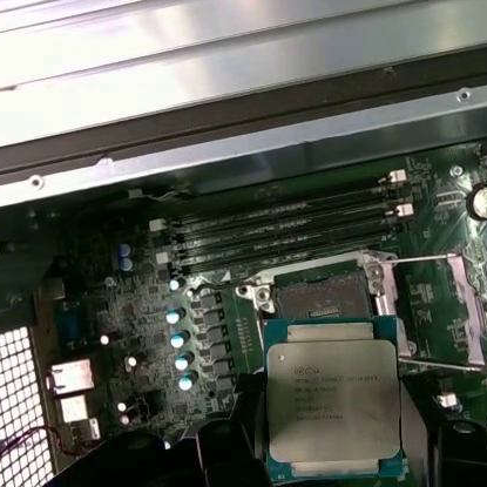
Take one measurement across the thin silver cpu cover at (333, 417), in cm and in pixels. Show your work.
Physical size ≈ 3.6 cm
Opposite edges: (331, 342), (335, 460)
Apparent size = √((335 − 331)² + (460 − 342)²) = 118 px
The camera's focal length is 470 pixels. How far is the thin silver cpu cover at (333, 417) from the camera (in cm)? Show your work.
Depth = focal length × physical size / apparent size = 470 × 3.6 / 118 = 14.3 cm
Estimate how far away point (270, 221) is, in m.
0.292
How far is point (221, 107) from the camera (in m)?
0.145
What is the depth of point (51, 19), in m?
0.324
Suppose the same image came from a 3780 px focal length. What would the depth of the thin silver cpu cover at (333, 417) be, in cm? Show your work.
Depth = focal length × physical size / apparent size = 3780 × 3.6 / 118 = 115.3 cm
